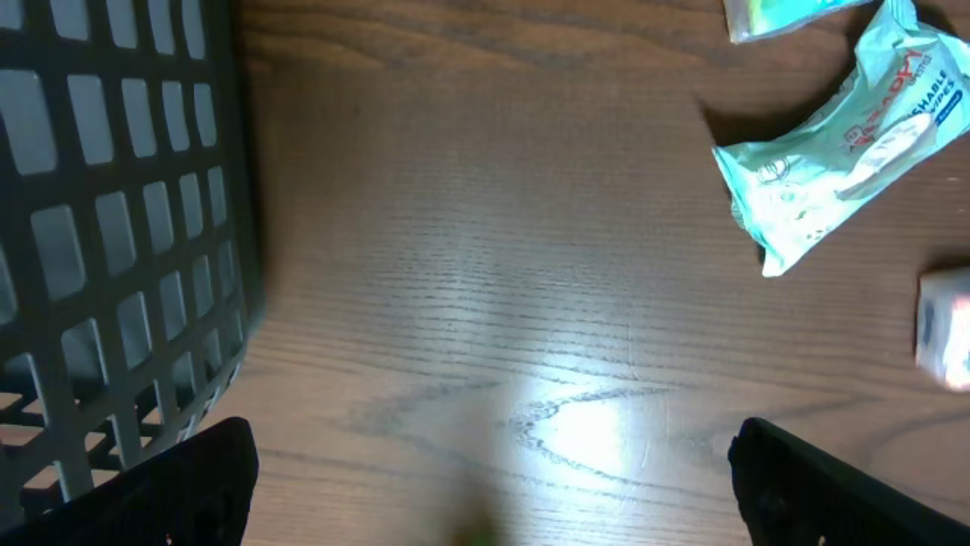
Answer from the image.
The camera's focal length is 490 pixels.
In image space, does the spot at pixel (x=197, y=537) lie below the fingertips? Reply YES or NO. YES.
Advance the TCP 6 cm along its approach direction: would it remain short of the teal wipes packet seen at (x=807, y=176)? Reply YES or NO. YES.
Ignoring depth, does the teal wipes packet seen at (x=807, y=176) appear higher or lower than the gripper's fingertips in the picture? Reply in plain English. In the picture, the teal wipes packet seen at (x=807, y=176) appears higher than the gripper's fingertips.
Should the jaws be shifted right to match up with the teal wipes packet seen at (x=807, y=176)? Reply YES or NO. YES.
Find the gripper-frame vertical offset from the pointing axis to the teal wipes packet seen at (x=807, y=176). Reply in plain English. Moving 1.6 cm up aligns it.
